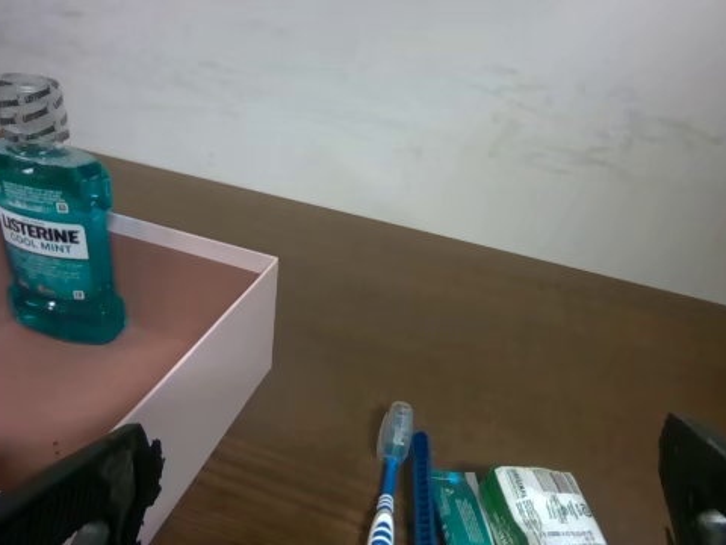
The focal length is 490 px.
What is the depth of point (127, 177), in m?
0.62
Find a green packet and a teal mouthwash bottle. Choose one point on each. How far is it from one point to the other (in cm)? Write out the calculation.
Green packet: at (460, 516), depth ≈ 26.8 cm
Teal mouthwash bottle: at (44, 179), depth ≈ 28.4 cm
Offset across the image ≈ 30.5 cm
Depth offset = 28.4 - 26.8 = 1.6 cm
Distance = sqrt(offset across the image^2 + depth offset^2) = sqrt(30.5^2 + 1.6^2) = 30.5 cm
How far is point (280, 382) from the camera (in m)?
0.35
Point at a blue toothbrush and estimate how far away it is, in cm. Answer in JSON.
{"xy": [397, 423], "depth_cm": 31.1}
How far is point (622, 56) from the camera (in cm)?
50.4
